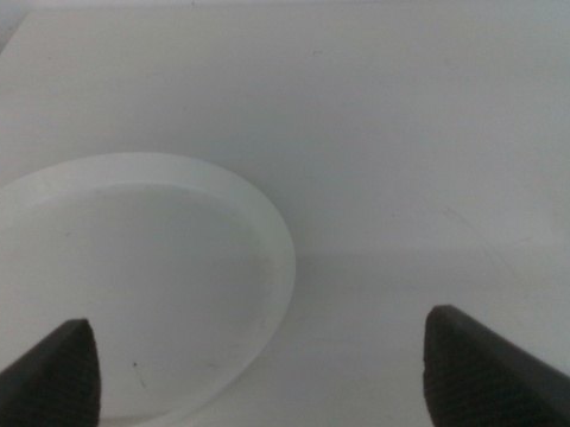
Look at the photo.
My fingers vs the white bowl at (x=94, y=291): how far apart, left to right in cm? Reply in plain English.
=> Just about 8.4 cm left.
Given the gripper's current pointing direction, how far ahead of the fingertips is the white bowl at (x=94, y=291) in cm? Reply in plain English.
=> That'd be 14.6 cm.
